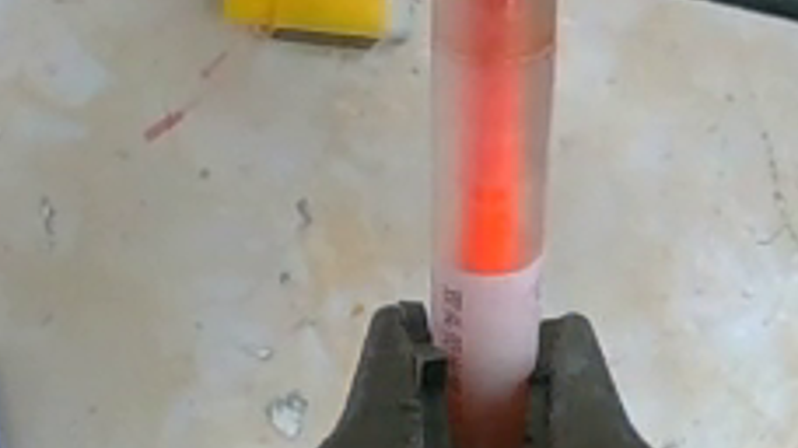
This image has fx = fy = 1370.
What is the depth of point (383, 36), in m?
0.306
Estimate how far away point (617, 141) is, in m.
0.324
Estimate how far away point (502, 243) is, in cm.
11.7
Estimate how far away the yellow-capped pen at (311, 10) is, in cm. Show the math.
True size ≈ 3.8 cm
Endpoints: (221, 1), (399, 20)
Apparent size = sqrt((399 - 221)^2 + (20 - 1)^2) = 179 px
Depth = focal length * true size / apparent size = 1370 * 3.8 / 179 = 29.1 cm
